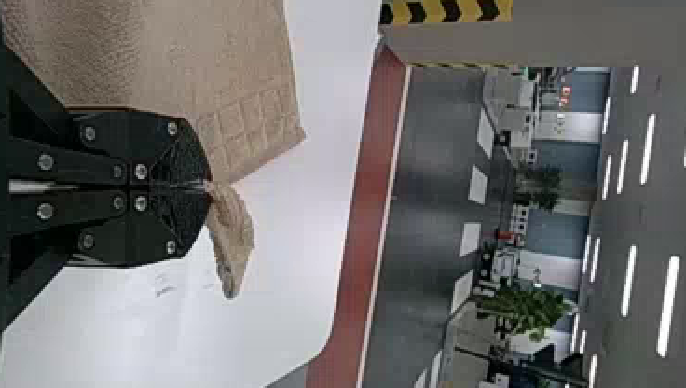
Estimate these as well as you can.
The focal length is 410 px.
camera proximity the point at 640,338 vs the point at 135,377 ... The point at 135,377
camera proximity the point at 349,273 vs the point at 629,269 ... The point at 349,273
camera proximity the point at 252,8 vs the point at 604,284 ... The point at 252,8
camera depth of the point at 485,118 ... 696 cm
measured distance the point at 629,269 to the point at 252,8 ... 880 cm
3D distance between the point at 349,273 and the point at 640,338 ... 577 cm
